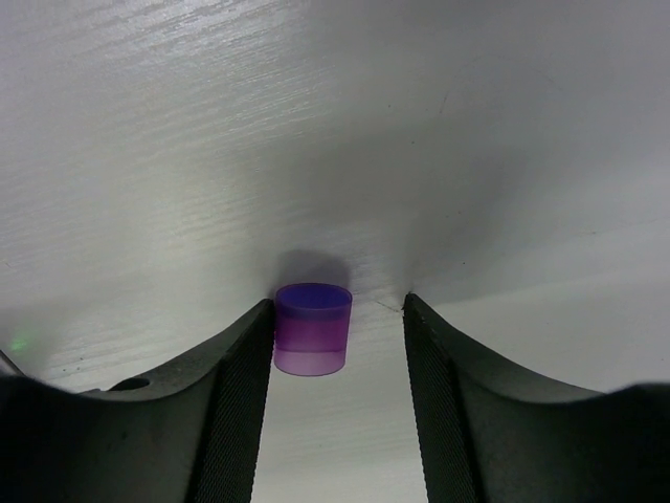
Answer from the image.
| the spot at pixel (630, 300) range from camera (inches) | 5.9 |
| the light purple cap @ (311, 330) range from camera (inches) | 5.4 |
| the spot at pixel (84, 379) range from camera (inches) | 6.7 |
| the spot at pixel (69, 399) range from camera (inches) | 1.6 |
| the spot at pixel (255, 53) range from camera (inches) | 4.2 |
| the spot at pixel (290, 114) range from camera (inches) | 4.5 |
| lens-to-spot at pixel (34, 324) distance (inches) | 6.1 |
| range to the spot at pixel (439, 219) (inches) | 5.2 |
